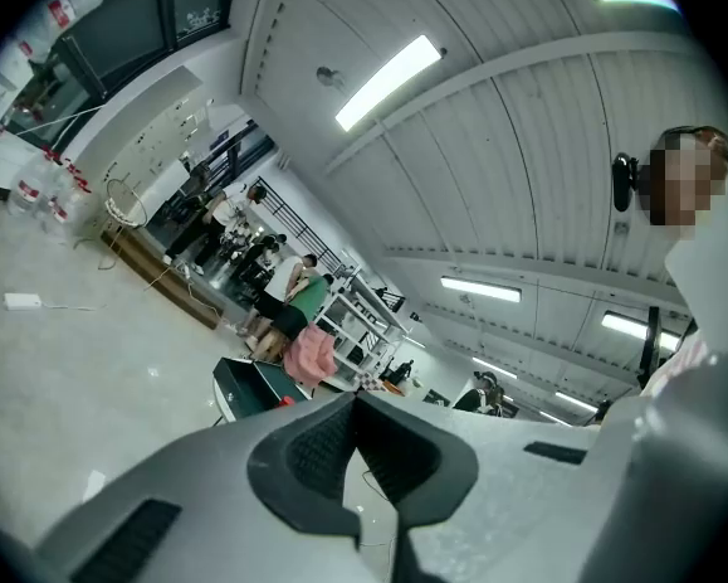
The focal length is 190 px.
- Which is further into the scene, the spot at (253, 315) or the box at (245, 384)?
- The spot at (253, 315)
- Farther one, the spot at (503, 208) or the spot at (313, 127)?
- The spot at (313, 127)
- When you look at this picture and think about how far things are from the camera, which would you say is nearer, the spot at (216, 319) or the spot at (332, 184)?
- The spot at (216, 319)
- How far away does the spot at (450, 301) sit from the point where this was shot?
- 406cm
- Next, the distance between the spot at (450, 301) and the box at (245, 384).
- 424cm
- What is the depth value of the spot at (243, 383)?
- 48cm
- how far apart the spot at (253, 315) and the spot at (243, 383)
- 252cm
